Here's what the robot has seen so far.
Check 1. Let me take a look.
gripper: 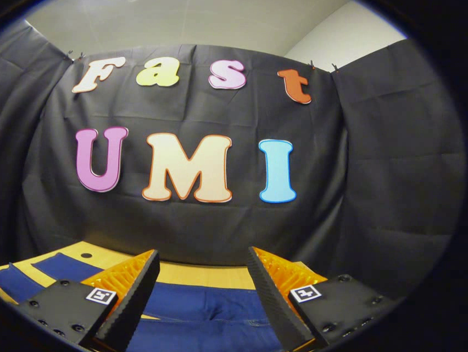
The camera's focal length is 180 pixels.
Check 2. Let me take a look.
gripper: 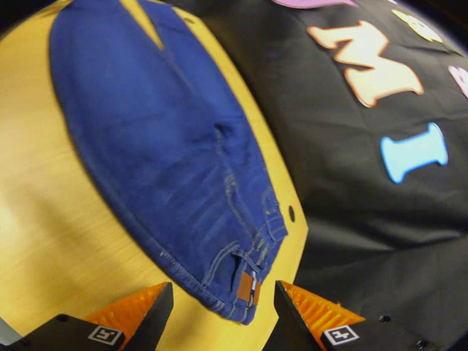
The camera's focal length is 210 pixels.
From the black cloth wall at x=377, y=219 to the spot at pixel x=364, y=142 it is 34.3 cm.
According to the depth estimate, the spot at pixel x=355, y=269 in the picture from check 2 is 63.7 cm from the camera.
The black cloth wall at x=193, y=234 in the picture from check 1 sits 61.8 cm from the camera.
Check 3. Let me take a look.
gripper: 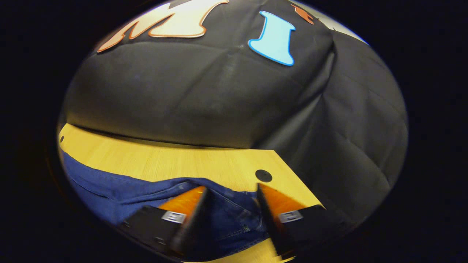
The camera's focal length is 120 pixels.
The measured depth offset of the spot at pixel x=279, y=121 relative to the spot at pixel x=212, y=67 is 21.8 cm.
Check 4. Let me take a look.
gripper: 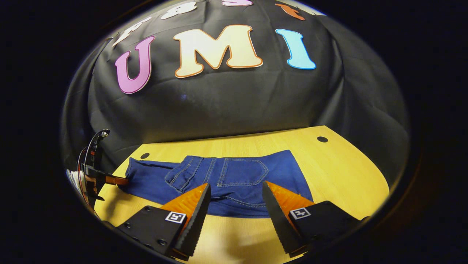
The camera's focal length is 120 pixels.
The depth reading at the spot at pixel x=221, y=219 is 19.5 cm.
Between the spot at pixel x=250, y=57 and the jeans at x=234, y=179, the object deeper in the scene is the spot at pixel x=250, y=57.
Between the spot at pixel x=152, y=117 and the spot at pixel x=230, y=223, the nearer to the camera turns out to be the spot at pixel x=230, y=223.
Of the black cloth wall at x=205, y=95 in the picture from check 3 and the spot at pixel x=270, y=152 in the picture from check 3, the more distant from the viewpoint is the spot at pixel x=270, y=152 in the picture from check 3.
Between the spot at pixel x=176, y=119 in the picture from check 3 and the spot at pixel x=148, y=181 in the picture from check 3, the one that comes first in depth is the spot at pixel x=148, y=181 in the picture from check 3.
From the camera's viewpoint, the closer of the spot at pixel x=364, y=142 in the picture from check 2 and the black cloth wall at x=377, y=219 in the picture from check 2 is the spot at pixel x=364, y=142 in the picture from check 2.
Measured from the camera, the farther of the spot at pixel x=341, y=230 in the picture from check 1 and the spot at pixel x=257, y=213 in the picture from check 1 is the spot at pixel x=341, y=230 in the picture from check 1.
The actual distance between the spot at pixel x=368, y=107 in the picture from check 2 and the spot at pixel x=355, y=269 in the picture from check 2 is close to 69.5 cm.
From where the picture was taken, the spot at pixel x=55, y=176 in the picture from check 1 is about 49.5 cm away.
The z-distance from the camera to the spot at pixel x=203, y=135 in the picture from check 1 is 65.9 cm.
